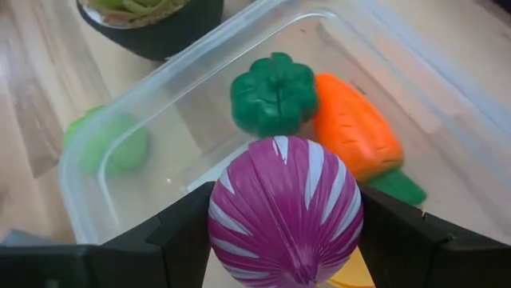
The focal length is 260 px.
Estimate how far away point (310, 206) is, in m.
0.071
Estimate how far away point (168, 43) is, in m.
0.175
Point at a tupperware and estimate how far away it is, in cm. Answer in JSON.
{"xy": [339, 36], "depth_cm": 19.3}
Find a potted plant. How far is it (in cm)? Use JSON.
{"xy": [155, 27], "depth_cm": 15.7}
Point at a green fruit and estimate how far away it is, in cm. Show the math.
Location: (274, 98)
Opposite edges: (231, 98), (315, 91)
Span in the image = sqrt((315 - 231)**2 + (98 - 91)**2) = 84 px
Physical span ~ 4.4 cm
Distance = focal length * physical span / span in the image = 260 * 4.4 / 84 = 13.6 cm
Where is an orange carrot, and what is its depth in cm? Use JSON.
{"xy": [354, 132], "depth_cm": 13.2}
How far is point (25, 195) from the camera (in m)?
0.209
